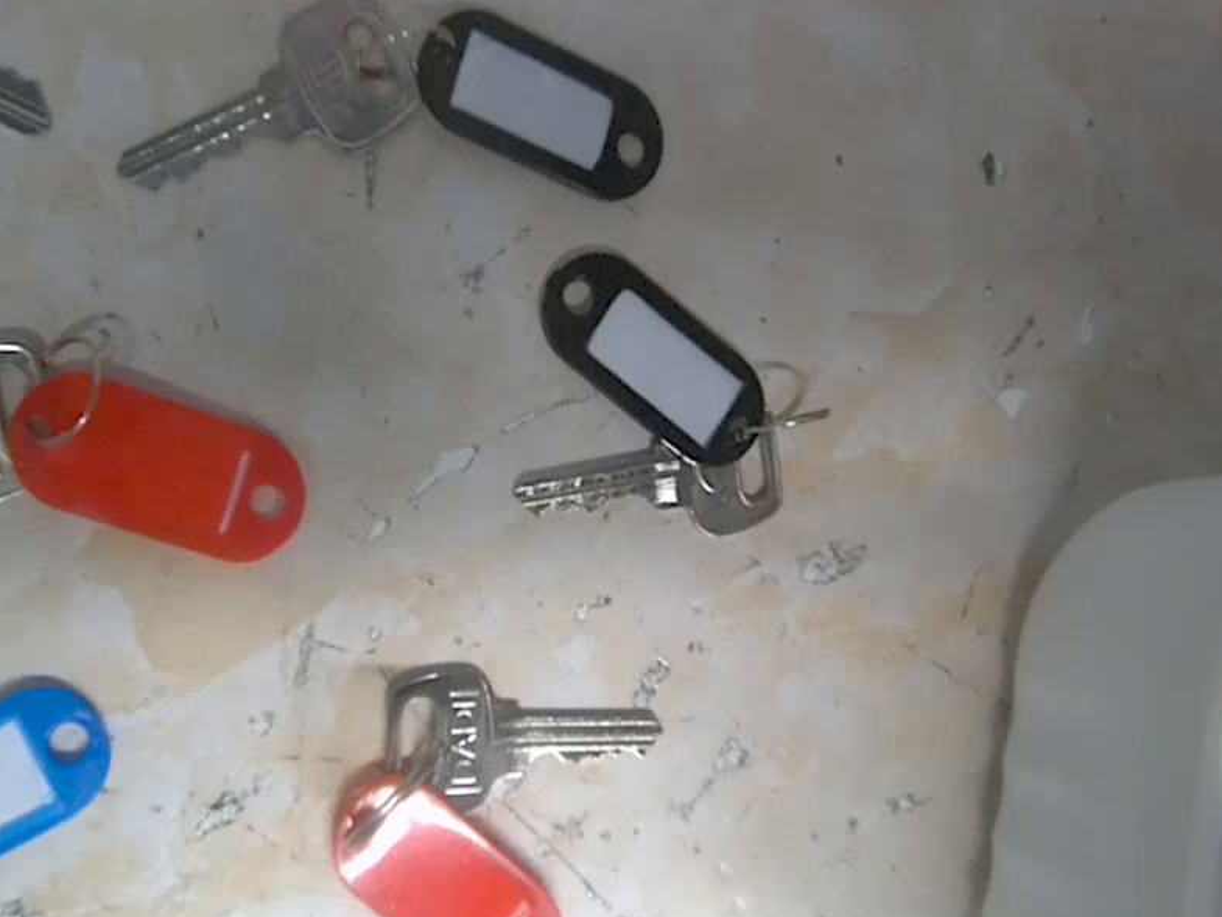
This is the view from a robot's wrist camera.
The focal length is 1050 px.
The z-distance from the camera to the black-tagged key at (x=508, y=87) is 19.3cm.
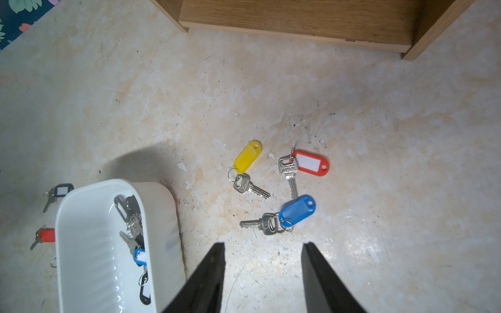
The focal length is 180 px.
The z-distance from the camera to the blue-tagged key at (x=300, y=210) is 21.6cm.
